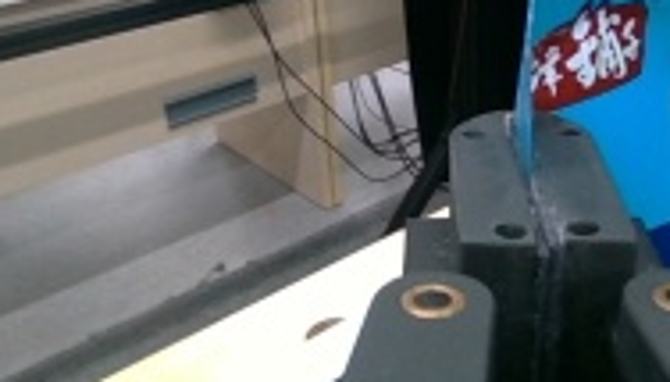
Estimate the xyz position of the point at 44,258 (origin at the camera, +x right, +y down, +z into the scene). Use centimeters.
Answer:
(-65.7, 15.1, 189.1)

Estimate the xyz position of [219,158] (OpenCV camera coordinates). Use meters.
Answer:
(-0.321, -0.095, 2.262)

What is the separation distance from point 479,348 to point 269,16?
1.652 m

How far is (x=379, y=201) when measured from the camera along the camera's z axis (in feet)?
6.455

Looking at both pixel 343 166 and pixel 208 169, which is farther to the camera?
pixel 208 169

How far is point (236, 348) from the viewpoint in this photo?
64.6 centimetres

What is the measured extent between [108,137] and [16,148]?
16.6 cm

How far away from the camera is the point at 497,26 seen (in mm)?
1564

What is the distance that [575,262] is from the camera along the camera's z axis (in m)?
0.078

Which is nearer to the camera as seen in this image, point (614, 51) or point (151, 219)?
point (614, 51)

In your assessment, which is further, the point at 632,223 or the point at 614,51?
the point at 614,51

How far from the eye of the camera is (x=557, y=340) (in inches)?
3.23

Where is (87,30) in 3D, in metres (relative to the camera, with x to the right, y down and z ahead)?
(-0.349, -0.231, 1.142)

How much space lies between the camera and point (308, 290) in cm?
70.4

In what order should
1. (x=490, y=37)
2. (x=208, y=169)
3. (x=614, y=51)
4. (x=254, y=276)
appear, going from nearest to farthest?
(x=614, y=51)
(x=490, y=37)
(x=254, y=276)
(x=208, y=169)

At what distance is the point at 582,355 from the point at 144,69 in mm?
1554

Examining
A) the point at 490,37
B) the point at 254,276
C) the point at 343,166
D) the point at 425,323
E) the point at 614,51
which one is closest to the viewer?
the point at 425,323

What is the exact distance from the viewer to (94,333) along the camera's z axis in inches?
64.50

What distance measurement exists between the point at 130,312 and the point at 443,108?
2.559 feet

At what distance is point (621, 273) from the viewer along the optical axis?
0.255 ft

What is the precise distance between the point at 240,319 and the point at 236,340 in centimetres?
3.0

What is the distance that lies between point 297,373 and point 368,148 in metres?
1.451

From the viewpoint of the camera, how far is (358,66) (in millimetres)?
1839
